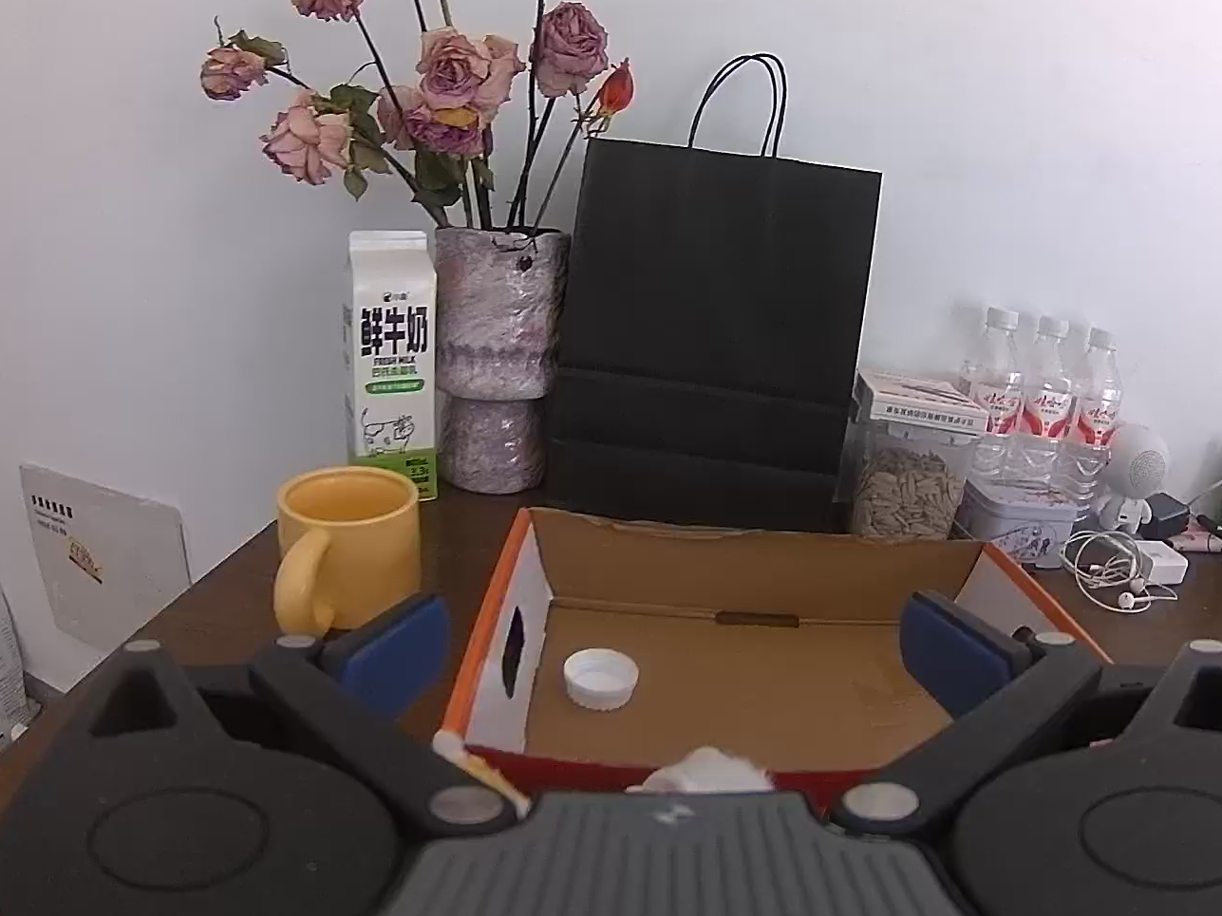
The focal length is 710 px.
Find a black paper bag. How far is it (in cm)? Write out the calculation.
Position in the image: (708, 330)
Edges: (569, 267), (862, 309)
Apparent size = √((862 - 569)² + (309 - 267)²) = 296 px
True size ≈ 25.0 cm
Distance from the camera = focal length × true size / apparent size = 710 × 25.0 / 296 = 60.0 cm
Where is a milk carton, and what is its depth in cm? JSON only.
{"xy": [390, 368], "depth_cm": 55.7}
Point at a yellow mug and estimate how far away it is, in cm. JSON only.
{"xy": [347, 558], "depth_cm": 38.5}
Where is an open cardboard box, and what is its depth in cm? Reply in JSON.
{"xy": [737, 644], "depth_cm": 45.0}
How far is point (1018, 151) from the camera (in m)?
0.635
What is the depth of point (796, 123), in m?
0.646
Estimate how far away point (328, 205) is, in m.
0.687
